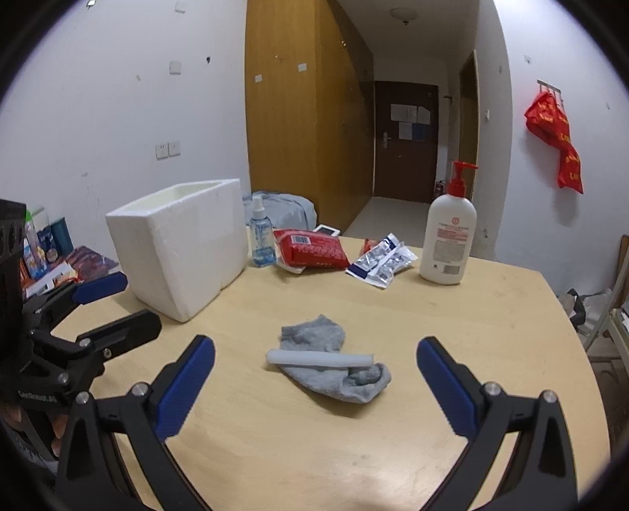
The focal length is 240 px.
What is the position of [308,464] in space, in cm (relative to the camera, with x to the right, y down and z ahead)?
(-0.5, 16.7, 14.0)

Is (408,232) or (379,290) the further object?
(408,232)

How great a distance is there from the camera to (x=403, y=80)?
294.5 cm

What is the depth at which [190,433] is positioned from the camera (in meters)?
0.156

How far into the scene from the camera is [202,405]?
187mm

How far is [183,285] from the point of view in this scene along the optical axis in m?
0.284

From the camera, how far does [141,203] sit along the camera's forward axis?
0.338 metres

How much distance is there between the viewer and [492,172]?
1337 mm

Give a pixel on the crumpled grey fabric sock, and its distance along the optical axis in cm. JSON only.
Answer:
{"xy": [334, 383], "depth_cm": 18.9}

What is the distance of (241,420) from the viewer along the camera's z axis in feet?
0.581

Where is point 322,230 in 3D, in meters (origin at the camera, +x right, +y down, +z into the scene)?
(0.017, -0.056, 0.531)

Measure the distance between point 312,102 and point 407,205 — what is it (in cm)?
260.9

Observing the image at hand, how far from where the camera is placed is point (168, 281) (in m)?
0.263

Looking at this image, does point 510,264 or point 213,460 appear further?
point 510,264

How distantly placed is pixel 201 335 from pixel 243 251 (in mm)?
317

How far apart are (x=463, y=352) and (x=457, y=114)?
3268 millimetres

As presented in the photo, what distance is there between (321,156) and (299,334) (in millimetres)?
1621

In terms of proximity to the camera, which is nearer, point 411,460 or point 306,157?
point 411,460
